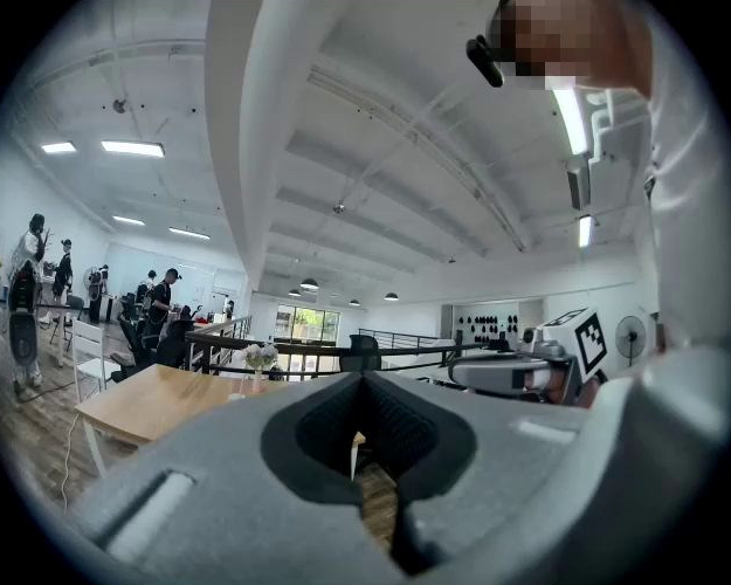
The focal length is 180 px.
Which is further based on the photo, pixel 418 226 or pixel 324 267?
pixel 324 267

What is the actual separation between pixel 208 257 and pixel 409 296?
7226 millimetres

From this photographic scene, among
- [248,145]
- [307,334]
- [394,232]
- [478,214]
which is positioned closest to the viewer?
[248,145]

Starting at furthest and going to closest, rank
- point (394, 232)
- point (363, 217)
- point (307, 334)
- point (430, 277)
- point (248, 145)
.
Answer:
point (430, 277) > point (307, 334) > point (394, 232) > point (363, 217) > point (248, 145)

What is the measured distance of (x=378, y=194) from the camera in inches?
132.04

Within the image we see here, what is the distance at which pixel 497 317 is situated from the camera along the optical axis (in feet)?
18.59

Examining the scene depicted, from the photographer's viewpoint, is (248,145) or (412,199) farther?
(412,199)

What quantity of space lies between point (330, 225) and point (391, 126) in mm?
3250

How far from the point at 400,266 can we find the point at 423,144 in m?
5.06

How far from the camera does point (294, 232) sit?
4.80 metres

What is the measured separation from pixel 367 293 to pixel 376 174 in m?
4.74

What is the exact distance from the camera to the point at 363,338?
5.208 ft

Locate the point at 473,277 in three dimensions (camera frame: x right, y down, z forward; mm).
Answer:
(3693, -488, 5528)

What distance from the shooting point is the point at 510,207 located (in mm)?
2653

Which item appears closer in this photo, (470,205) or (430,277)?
(470,205)

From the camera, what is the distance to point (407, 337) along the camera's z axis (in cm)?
645.3

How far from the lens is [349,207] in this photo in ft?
12.83

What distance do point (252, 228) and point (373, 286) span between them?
5.43 m

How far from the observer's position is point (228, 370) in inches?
43.43

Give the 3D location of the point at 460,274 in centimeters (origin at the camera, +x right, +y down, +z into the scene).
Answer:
(336.3, -63.3, 583.1)

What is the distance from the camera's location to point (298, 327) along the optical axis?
577.0 centimetres

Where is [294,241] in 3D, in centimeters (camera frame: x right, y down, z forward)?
(-229.7, -164.1, 531.8)

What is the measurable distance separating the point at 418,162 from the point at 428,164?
6.91 inches
